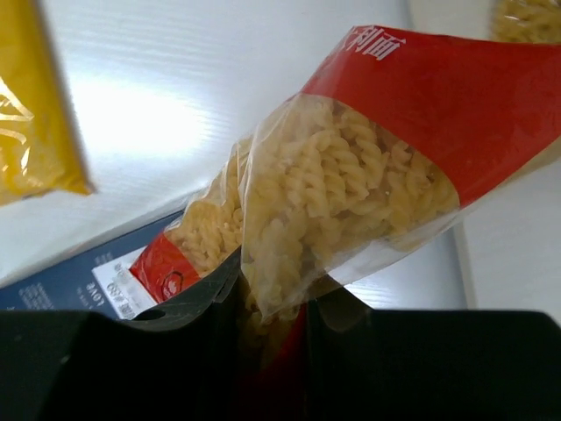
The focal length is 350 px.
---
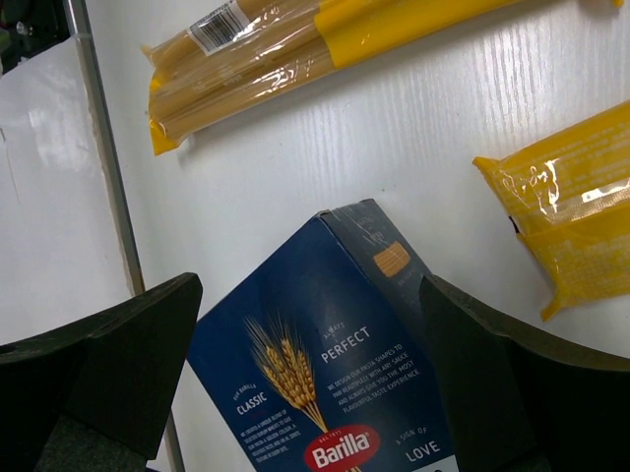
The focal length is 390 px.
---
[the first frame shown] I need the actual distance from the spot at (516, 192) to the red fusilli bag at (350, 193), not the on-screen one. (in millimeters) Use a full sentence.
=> The segment joining the spot at (516, 192) and the red fusilli bag at (350, 193) has a length of 220 mm.
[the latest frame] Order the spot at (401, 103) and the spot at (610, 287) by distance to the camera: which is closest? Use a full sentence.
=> Of the spot at (401, 103) and the spot at (610, 287), the one in front from the camera's view is the spot at (610, 287).
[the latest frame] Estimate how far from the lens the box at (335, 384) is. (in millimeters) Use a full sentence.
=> The box at (335, 384) has a depth from the camera of 185 mm.
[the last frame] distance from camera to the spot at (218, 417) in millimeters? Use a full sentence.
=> Relative to the camera, the spot at (218, 417) sits at a depth of 339 mm.
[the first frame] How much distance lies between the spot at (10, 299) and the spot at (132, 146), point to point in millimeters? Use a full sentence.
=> The spot at (132, 146) lies at a distance from the spot at (10, 299) of about 139 mm.
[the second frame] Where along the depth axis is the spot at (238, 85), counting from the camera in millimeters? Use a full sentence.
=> From the lens, the spot at (238, 85) is about 227 mm away.
